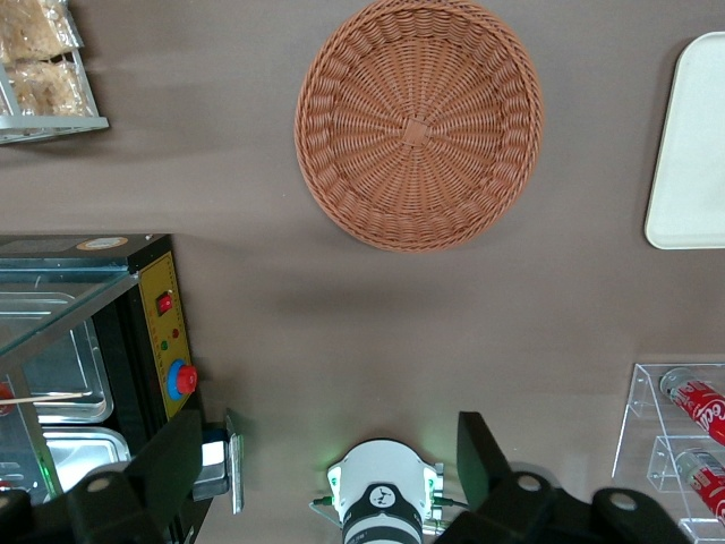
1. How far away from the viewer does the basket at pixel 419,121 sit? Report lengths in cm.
About 55.7 centimeters.
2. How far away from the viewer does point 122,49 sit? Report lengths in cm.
About 55.2 centimeters.
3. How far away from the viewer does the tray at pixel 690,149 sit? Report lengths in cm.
About 56.6 centimeters.
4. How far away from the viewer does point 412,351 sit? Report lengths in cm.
About 68.6 centimeters.
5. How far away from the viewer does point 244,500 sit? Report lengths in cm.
About 80.6 centimeters.
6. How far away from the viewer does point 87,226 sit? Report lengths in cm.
About 63.6 centimeters.
